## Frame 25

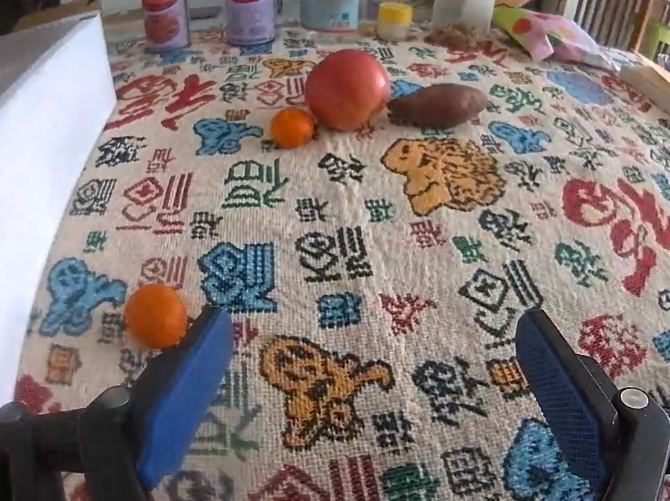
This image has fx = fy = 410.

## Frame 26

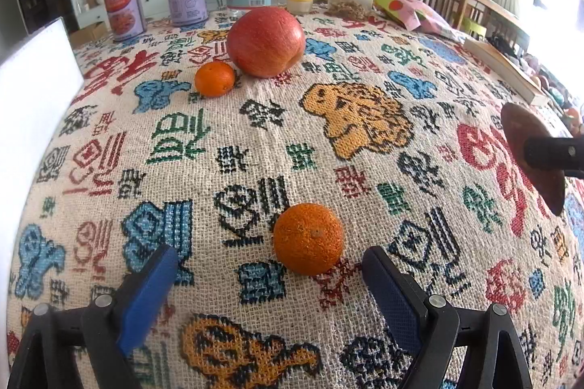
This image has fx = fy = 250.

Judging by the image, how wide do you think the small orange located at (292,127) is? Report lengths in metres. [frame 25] About 0.037 m across.
